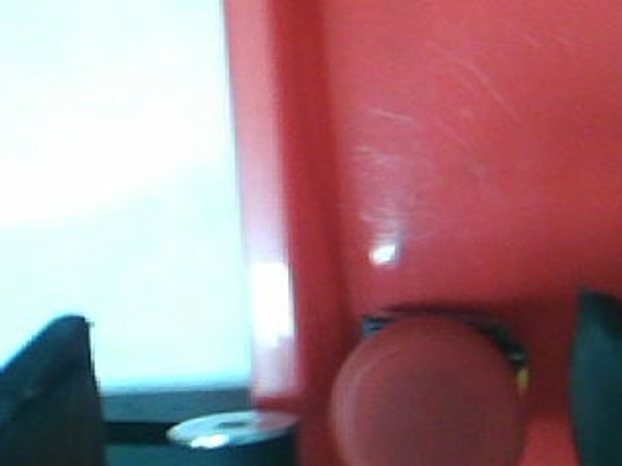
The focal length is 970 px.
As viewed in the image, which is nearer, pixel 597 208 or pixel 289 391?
pixel 289 391

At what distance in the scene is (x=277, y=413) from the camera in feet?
0.780

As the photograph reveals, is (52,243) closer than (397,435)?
No

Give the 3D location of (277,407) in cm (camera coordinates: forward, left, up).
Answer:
(23.9, 0.8, -4.1)

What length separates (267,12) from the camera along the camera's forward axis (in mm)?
245

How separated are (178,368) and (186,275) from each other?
2.5cm

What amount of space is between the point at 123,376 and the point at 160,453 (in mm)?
75

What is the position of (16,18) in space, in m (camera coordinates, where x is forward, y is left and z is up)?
(0.284, 0.087, 0.063)

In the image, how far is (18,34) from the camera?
0.932 feet

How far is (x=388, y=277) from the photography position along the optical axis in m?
0.268

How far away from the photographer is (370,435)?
0.195m

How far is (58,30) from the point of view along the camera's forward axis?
0.283 m

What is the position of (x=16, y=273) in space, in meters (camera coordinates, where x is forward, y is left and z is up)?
(0.285, 0.084, -0.011)

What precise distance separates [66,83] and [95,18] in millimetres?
21

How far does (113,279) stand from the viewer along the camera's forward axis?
28.0 cm

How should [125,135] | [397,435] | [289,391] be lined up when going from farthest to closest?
[125,135] → [289,391] → [397,435]

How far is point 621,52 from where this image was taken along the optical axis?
0.258m

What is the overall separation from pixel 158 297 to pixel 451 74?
0.338 feet

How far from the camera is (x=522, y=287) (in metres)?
0.263

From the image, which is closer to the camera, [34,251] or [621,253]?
[621,253]

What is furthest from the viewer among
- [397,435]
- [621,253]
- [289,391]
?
[621,253]

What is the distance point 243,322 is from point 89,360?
16.5 centimetres

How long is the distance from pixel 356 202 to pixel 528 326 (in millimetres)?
56
